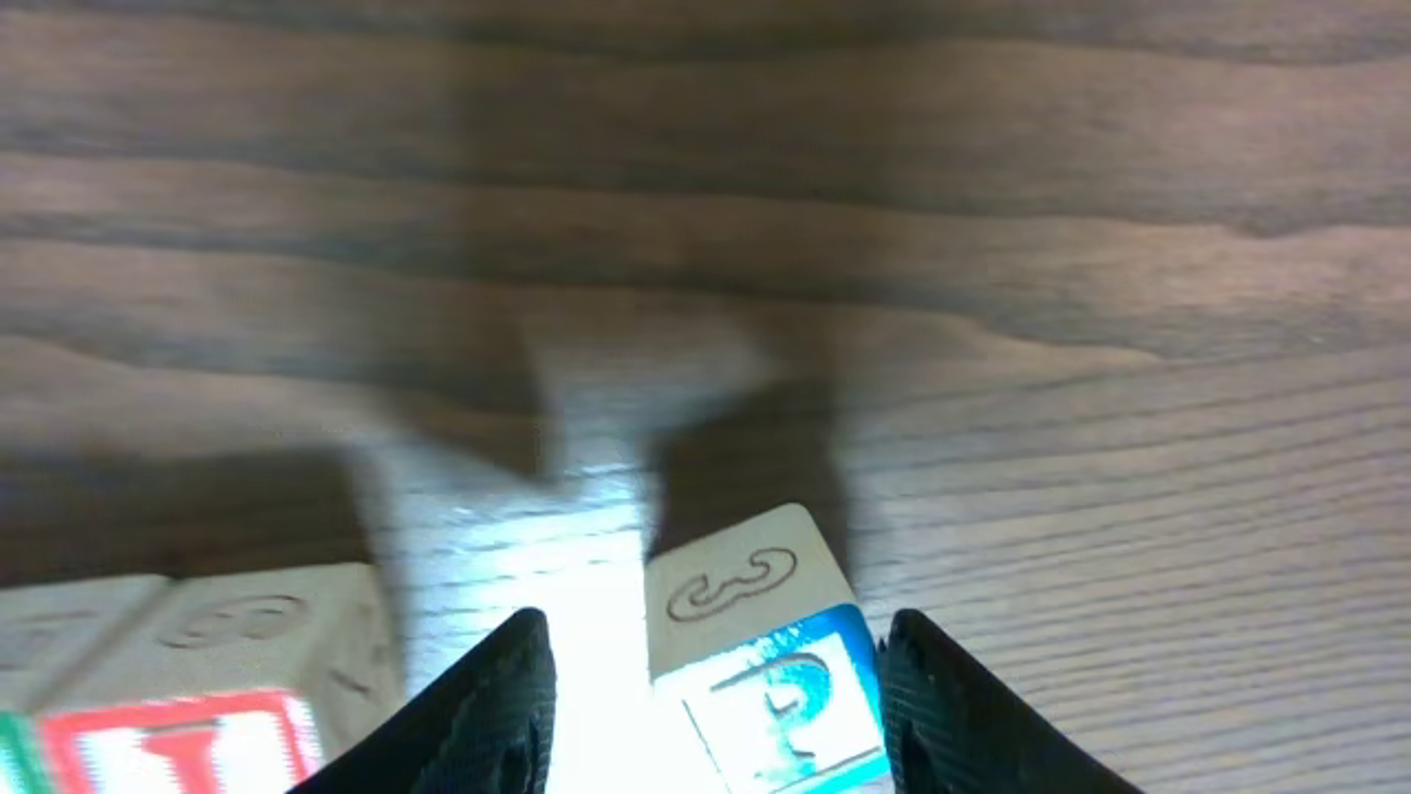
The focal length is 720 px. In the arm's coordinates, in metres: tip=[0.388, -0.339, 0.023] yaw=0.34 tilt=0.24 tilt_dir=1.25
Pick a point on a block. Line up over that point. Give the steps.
Block: pixel (757, 627)
Where the gripper would land: (703, 651)
Gap right in the picture ≈ 0.007 m
Gap up in the picture ≈ 0.003 m
Picture right, in the arm's axes = (cos(yaw), sin(yaw)) = (cos(0.34), sin(0.34)) = (0.943, 0.333)
Picture up, in the arm's axes = (-sin(yaw), cos(yaw)) = (-0.333, 0.943)
Move = gap right · picture right + gap up · picture up = 0.007 · (0.943, 0.333) + 0.003 · (-0.333, 0.943) = (0.006, 0.005) m
New position = tip + move = (0.388, -0.339) + (0.006, 0.005) = (0.394, -0.334) m
Length of the move = √(0.006² + 0.005²) = 0.008 m
Lined up already (within 0.02 m)? 0.008 < 0.02, so yes
